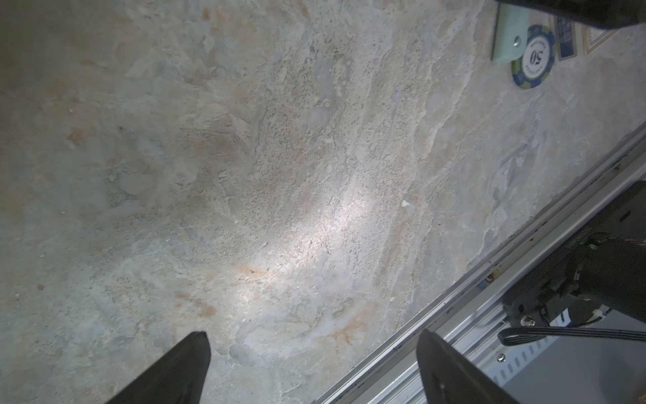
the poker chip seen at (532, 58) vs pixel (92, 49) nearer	pixel (92, 49)
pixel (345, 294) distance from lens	19 cm
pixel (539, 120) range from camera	19 cm
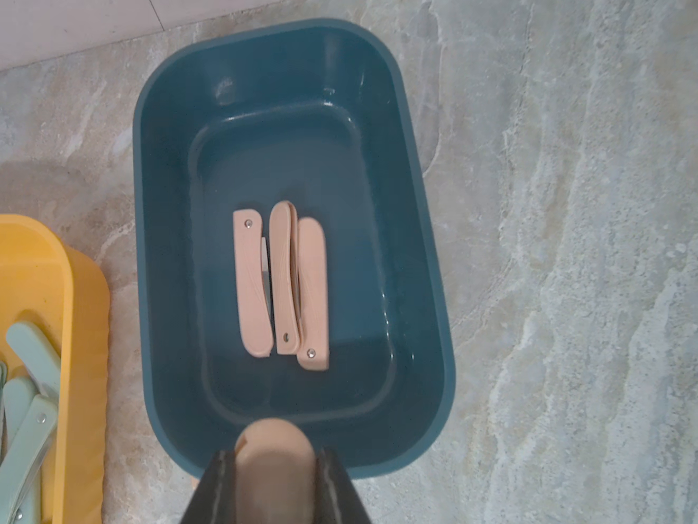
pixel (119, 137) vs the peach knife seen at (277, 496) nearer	the peach knife seen at (277, 496)
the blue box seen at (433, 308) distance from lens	20 cm
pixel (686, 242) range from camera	29 cm
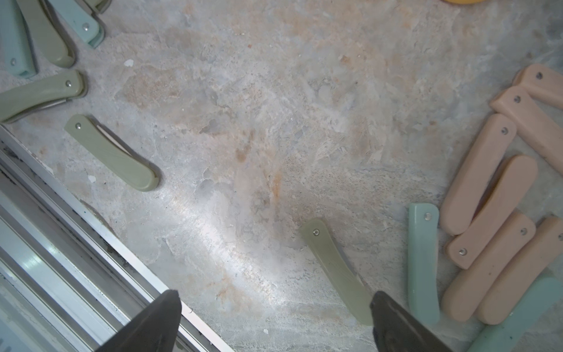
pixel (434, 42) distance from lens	18 cm
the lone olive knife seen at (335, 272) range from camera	17 cm
